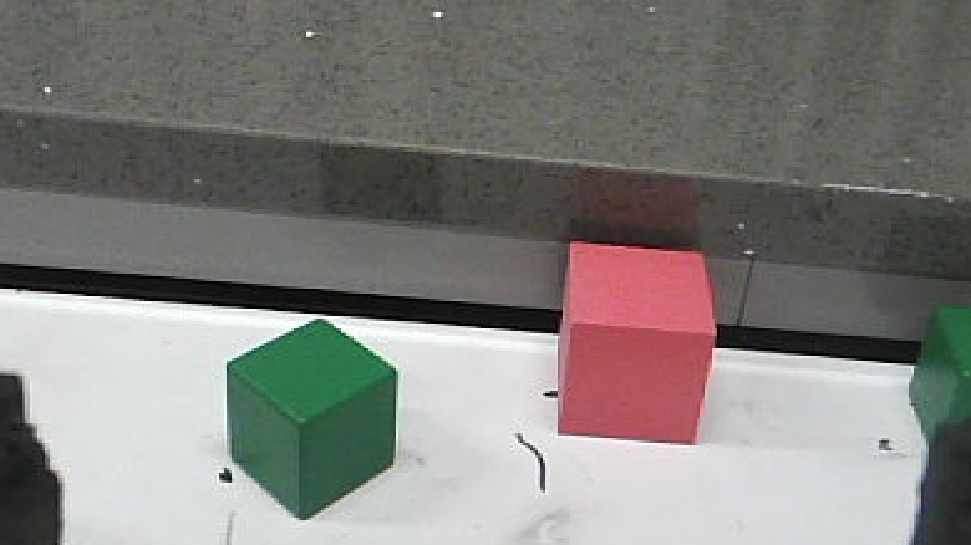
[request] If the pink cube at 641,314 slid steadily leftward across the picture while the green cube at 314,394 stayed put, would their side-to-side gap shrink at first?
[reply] yes
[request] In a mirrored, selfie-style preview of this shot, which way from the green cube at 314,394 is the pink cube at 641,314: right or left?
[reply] left
